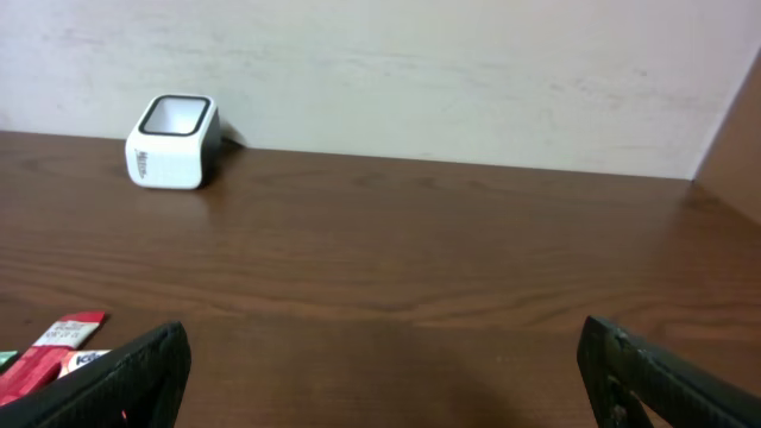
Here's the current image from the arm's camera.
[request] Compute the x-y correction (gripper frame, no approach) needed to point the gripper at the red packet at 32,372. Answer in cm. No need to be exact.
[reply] You'd move 22 centimetres left and 13 centimetres down.
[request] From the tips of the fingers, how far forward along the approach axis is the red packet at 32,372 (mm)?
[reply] It's 108 millimetres.
